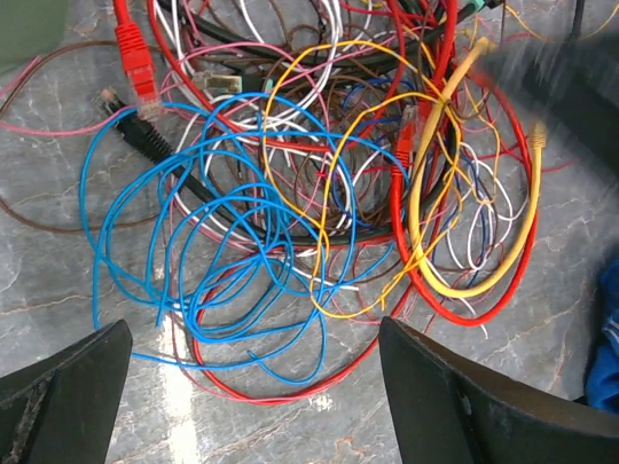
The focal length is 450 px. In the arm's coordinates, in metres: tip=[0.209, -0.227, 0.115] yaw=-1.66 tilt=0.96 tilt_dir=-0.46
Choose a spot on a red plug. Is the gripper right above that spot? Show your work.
Red plug: pixel (135, 57)
Going straight down, the gripper lands at: (177, 313)
Gap right in the image ≈ -0.024 m
Gap up in the image ≈ 0.116 m
Image right, in the arm's axes = (cos(yaw), sin(yaw)) = (cos(-1.66), sin(-1.66)) = (-0.089, -0.996)
Image up, in the arm's axes = (-sin(yaw), cos(yaw)) = (0.996, -0.089)
Move = gap right * image right + gap up * image up = -0.024 * (-0.089, -0.996) + 0.116 * (0.996, -0.089) = (0.118, 0.014) m
Goal = tip + move = (0.209, -0.227) + (0.118, 0.014) = (0.327, -0.213) m
Length of the move = sqrt(0.118^2 + 0.014^2) = 0.119 m
Lined up (within 0.02 m)? 0.119 >= 0.02, so no
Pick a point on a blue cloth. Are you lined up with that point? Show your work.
Blue cloth: pixel (602, 383)
Going straight down, the gripper lands at: (177, 313)
Gap right in the image ≈ 0.413 m
Gap up in the image ≈ -0.085 m
Image right, in the arm's axes = (cos(yaw), sin(yaw)) = (cos(-1.66), sin(-1.66)) = (-0.089, -0.996)
Image up, in the arm's axes = (-sin(yaw), cos(yaw)) = (0.996, -0.089)
Move = gap right * image right + gap up * image up = 0.413 * (-0.089, -0.996) + (-0.085) * (0.996, -0.089) = (-0.121, -0.404) m
Goal = tip + move = (0.209, -0.227) + (-0.121, -0.404) = (0.088, -0.631) m
Length of the move = sqrt((-0.121)^2 + (-0.404)^2) = 0.422 m
Lined up (within 0.02 m)? 0.422 >= 0.02, so no
